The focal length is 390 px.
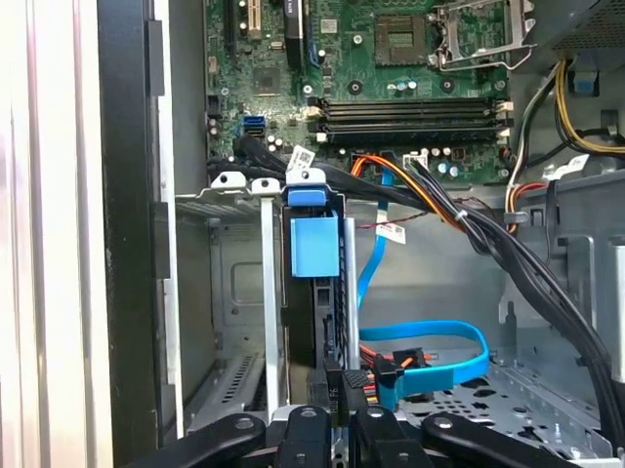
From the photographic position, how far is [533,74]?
323mm

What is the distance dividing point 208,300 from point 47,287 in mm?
148

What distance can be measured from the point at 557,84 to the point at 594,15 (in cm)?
5.9

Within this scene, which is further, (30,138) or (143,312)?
(30,138)

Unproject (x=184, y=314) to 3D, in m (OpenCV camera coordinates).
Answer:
(-0.076, 0.045, 0.233)

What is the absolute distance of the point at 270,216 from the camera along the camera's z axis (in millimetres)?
174

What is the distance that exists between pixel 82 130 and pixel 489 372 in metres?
0.39

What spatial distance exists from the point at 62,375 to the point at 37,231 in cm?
12.6

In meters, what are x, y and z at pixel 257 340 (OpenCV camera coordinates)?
(-0.045, 0.085, 0.324)

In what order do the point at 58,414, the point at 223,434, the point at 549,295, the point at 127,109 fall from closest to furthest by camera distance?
the point at 223,434
the point at 127,109
the point at 549,295
the point at 58,414

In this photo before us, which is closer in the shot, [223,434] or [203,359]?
[223,434]

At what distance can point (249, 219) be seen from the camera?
323 millimetres

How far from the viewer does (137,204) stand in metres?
0.15

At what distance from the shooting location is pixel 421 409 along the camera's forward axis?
0.809ft

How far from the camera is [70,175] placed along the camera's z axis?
1.079 ft

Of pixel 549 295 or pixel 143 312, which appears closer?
pixel 143 312

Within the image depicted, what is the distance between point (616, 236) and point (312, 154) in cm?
17.5

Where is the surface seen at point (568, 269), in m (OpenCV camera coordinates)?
(0.166, 0.019, 0.247)

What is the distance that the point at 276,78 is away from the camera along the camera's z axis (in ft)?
1.02

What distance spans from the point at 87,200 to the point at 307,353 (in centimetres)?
25.8

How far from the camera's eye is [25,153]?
1.078ft

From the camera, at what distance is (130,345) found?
0.15m

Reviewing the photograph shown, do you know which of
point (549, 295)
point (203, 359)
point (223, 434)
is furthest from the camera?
point (203, 359)
